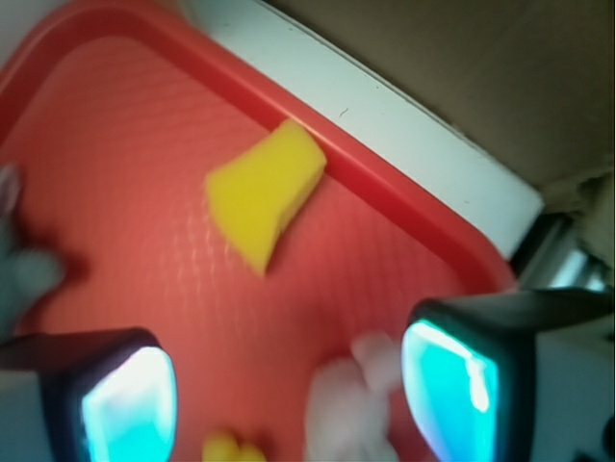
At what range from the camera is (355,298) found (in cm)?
15.4

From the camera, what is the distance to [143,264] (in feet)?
0.521

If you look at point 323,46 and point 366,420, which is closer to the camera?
point 366,420

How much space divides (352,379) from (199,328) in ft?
0.257

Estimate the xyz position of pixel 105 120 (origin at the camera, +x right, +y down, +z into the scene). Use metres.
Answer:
(-0.100, -0.061, 0.163)

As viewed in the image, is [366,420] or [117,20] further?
[117,20]

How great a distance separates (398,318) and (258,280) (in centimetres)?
7.1

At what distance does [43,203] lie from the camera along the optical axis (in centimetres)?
16.1

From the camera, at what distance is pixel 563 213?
154mm

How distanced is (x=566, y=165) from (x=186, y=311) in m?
0.191

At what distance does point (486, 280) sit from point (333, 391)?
0.084m

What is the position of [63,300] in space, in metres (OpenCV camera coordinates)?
(-0.120, 0.034, 0.159)

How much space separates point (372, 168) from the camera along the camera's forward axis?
140 millimetres

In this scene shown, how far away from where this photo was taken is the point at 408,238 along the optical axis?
15.5 cm

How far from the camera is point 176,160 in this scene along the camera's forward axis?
162 mm

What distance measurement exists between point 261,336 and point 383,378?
0.062 m

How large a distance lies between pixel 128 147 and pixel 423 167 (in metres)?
0.153

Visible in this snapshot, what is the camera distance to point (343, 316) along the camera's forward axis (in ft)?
0.503

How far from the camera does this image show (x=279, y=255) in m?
0.156

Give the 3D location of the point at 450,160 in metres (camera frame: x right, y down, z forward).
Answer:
(0.082, -0.039, 0.161)

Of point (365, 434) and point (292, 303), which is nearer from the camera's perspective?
point (365, 434)
